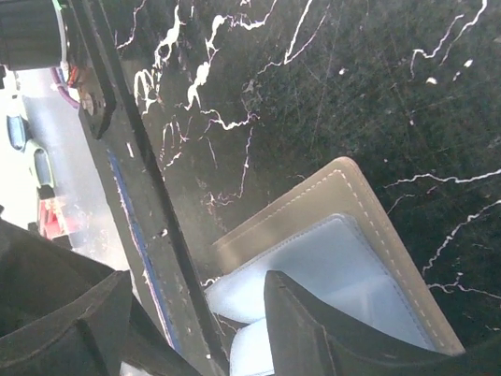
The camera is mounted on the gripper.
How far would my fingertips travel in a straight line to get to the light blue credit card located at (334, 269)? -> About 5.4 centimetres
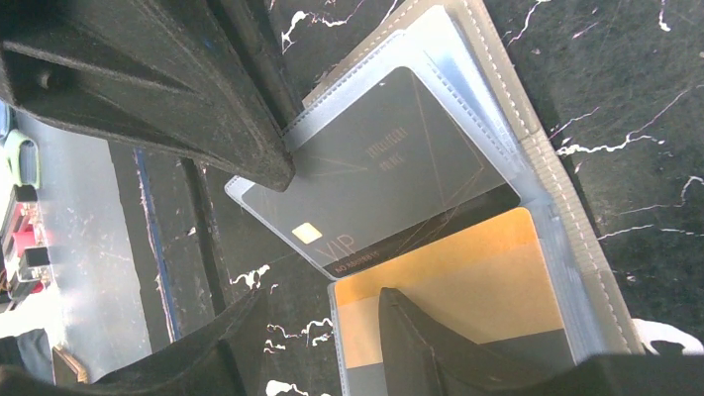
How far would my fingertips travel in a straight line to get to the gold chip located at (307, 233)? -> About 2.7 centimetres
